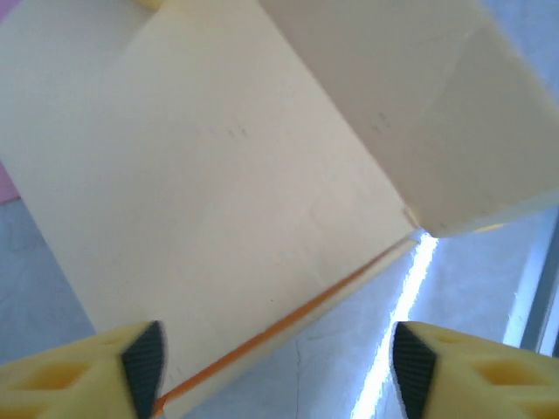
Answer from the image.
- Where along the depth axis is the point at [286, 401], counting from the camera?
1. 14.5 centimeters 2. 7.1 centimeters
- 1.
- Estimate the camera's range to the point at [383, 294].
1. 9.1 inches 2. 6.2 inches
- 2.
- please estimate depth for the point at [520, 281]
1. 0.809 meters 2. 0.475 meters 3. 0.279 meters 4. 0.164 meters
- 4.
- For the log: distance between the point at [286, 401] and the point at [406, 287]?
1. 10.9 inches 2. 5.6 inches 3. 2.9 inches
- 3.
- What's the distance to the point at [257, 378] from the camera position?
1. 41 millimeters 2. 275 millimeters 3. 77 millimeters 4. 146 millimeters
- 4.
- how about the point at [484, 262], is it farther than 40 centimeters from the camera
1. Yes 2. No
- 2.
